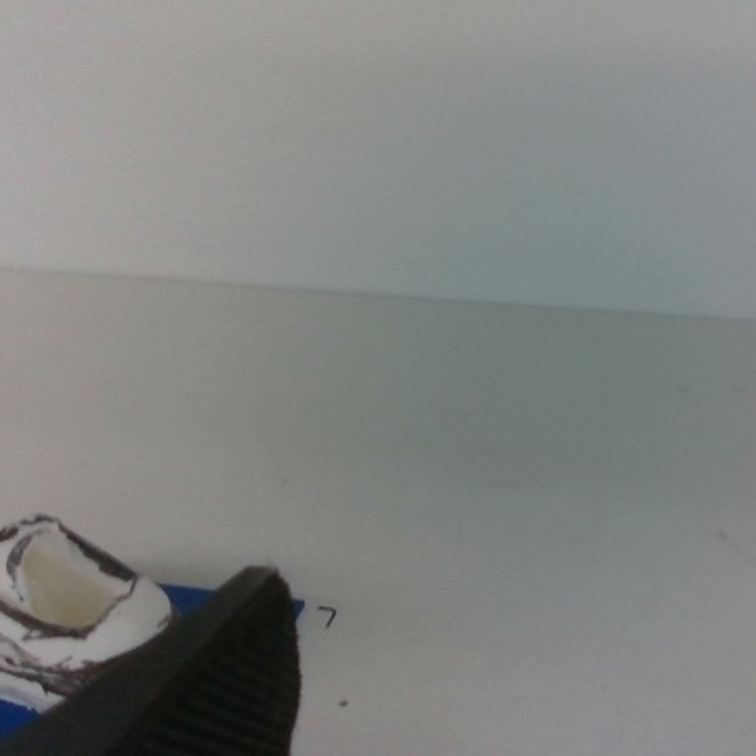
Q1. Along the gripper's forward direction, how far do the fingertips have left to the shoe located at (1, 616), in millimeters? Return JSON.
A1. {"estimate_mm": 187}

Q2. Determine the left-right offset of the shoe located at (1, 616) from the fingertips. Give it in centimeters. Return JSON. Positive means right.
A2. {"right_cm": -19.5}

